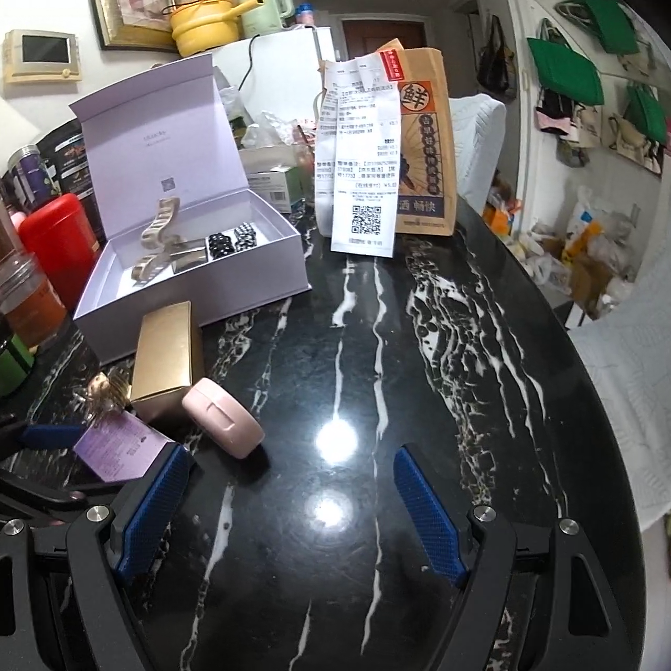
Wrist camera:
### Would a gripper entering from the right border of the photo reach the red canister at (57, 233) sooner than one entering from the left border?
no

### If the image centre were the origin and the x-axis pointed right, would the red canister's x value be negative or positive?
negative

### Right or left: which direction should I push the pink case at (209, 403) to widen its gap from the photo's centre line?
left

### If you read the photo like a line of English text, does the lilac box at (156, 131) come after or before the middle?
before

